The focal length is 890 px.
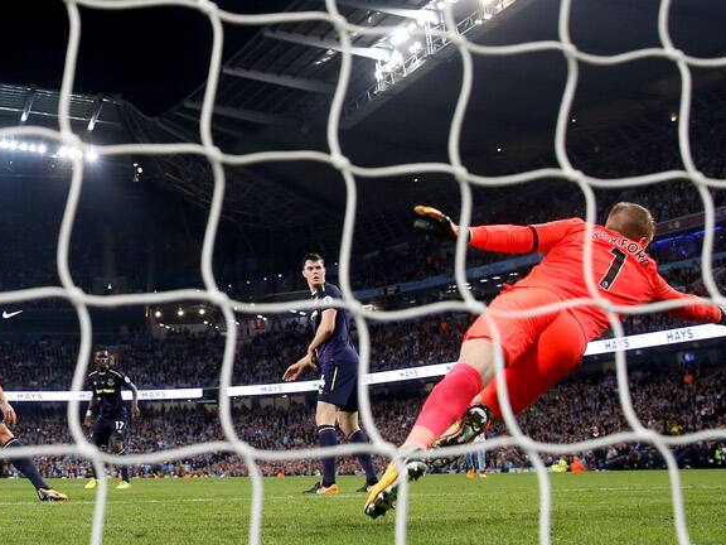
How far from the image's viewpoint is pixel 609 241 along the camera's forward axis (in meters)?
4.48

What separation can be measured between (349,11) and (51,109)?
47.4 feet

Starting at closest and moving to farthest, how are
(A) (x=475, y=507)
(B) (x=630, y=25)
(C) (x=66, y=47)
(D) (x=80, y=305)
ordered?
(D) (x=80, y=305) < (A) (x=475, y=507) < (B) (x=630, y=25) < (C) (x=66, y=47)

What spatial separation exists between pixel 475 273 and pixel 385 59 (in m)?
11.4

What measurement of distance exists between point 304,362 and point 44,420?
109 ft

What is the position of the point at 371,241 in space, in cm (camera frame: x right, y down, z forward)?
(34, -134, 3862)

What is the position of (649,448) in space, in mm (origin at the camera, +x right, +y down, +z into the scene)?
(6853, 4215, 21685)

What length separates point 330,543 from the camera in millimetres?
3932

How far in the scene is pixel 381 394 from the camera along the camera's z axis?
3526 cm

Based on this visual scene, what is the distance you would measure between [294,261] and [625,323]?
18324mm

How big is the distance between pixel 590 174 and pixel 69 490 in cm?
2477

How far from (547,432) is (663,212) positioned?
793 centimetres

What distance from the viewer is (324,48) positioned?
76.8 feet

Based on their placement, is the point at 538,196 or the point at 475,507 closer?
the point at 475,507

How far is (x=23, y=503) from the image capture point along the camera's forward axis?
277 inches

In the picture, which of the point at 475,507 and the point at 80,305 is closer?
the point at 80,305

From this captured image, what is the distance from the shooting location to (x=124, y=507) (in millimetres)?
6472

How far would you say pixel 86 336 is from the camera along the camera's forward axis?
251cm

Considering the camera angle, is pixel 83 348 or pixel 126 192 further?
pixel 126 192

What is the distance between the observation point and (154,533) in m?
4.54

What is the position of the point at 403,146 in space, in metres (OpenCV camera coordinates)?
(1.34, -4.14, 29.38)

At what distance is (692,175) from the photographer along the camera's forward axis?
3308mm

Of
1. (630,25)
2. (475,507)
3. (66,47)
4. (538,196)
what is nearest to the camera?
(475,507)
